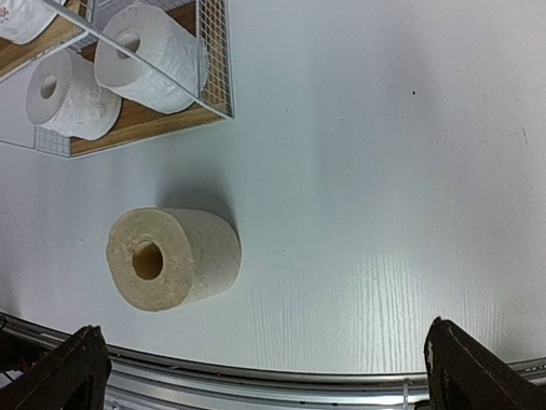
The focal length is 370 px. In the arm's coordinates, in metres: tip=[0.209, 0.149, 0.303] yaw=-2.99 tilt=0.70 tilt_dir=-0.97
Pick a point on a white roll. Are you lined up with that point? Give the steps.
White roll: pixel (66, 104)
Where the gripper would land, going straight down: (366, 254)
Offset right in the image: about -0.342 m
Offset up in the image: about 0.186 m
Image right, in the arm's axes = (cos(yaw), sin(yaw)) = (cos(-2.99), sin(-2.99)) = (-0.989, -0.151)
Image up, in the arm's axes = (-sin(yaw), cos(yaw)) = (0.151, -0.989)
Move = offset right * image right + offset up * image up = -0.342 * (-0.989, -0.151) + 0.186 * (0.151, -0.989) = (0.366, -0.132) m
New position = tip + move = (0.209, 0.149) + (0.366, -0.132) = (0.575, 0.017) m
Length of the move = sqrt(0.366^2 + (-0.132)^2) = 0.389 m
Lined up (within 0.02 m)? 0.389 >= 0.02, so no
